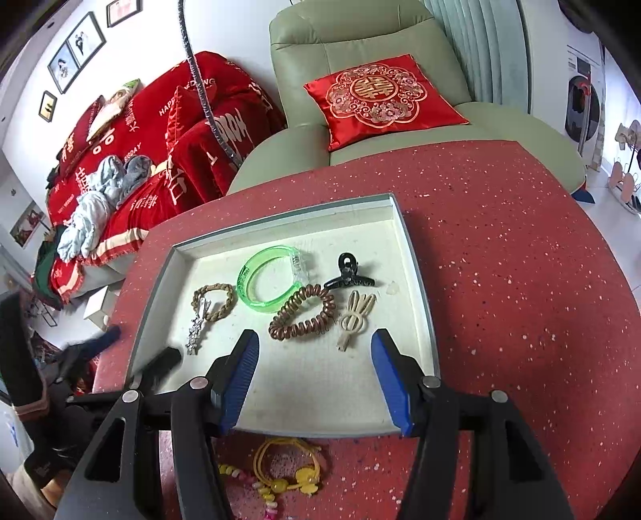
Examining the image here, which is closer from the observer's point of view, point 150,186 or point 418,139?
point 418,139

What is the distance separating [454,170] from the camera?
27.8 cm

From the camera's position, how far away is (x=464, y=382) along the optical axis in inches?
5.70

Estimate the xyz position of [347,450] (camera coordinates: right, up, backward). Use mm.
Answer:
(24, -128, -143)

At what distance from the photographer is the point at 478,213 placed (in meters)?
0.227

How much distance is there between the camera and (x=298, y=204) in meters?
0.325

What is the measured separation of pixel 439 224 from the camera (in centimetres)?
23.5

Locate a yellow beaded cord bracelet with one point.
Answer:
(287, 470)

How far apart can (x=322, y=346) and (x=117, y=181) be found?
156.2cm

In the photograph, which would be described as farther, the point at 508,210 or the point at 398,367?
the point at 508,210

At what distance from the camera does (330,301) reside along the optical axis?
0.203m

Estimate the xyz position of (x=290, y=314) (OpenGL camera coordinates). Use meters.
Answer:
(-0.020, -0.036, -0.215)

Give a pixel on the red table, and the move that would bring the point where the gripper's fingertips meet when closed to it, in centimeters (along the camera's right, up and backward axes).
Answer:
(521, 280), offset (19.2, 3.0, -4.0)

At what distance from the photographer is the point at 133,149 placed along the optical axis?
1081mm

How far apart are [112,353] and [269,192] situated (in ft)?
1.203

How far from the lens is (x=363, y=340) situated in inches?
7.39

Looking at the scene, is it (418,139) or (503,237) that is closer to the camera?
(503,237)

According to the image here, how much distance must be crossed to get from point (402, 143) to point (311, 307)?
50.1 cm

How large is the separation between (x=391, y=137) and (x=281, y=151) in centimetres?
29.1
